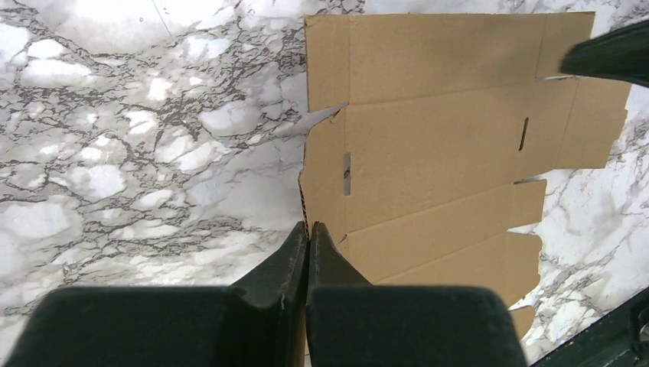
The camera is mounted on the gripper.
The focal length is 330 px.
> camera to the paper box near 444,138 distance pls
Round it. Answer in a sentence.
The distance between the camera and the paper box near 444,138 comes out to 24 centimetres.
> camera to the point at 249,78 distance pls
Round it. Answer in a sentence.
The distance between the camera and the point at 249,78 comes out to 23 centimetres.
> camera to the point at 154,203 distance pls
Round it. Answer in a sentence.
The distance between the camera and the point at 154,203 comes out to 22 centimetres.
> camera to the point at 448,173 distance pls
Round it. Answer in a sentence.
The distance between the camera and the point at 448,173 comes out to 26 centimetres.
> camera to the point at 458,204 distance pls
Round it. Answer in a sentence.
The distance between the camera and the point at 458,204 comes out to 28 centimetres.
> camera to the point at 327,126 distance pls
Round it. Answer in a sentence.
The distance between the camera and the point at 327,126 comes out to 19 centimetres.
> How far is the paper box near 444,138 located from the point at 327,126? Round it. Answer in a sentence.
Measured point to point, the paper box near 444,138 and the point at 327,126 are 10 centimetres apart.
